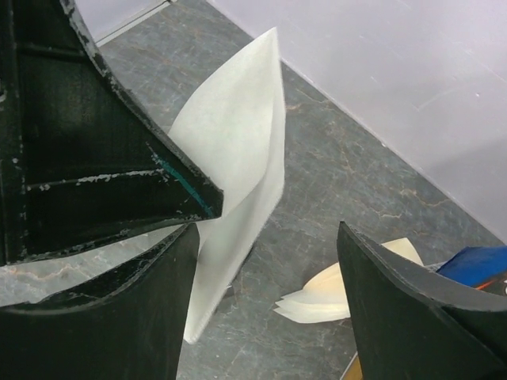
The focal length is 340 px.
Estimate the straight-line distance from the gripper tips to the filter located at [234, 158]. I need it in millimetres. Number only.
34
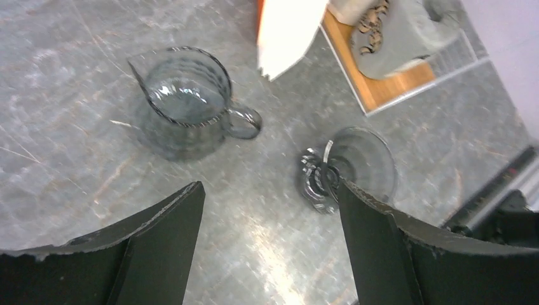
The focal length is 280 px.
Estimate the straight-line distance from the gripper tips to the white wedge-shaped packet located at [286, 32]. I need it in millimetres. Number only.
257
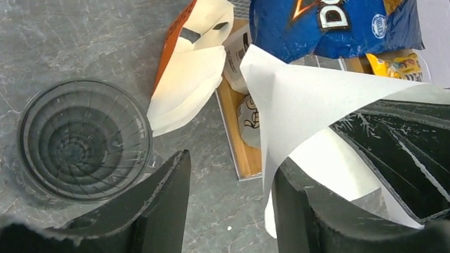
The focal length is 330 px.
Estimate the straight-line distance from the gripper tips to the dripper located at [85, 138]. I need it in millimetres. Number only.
226
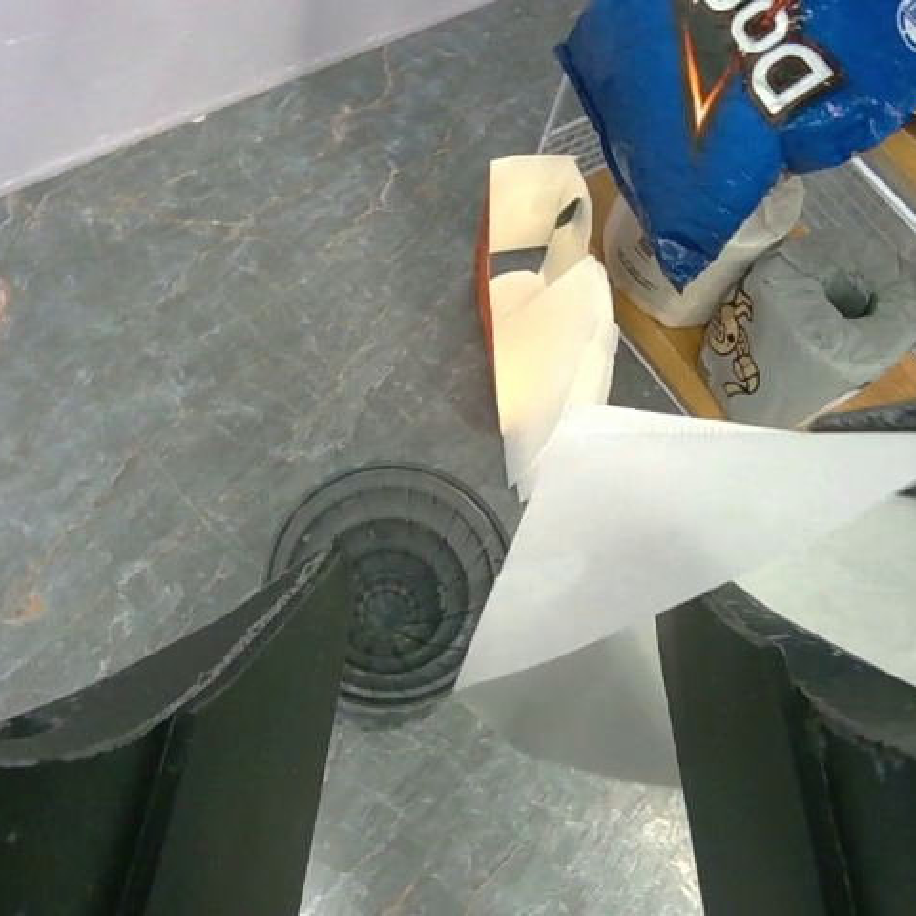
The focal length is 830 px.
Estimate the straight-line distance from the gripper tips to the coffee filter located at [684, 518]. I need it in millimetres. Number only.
39
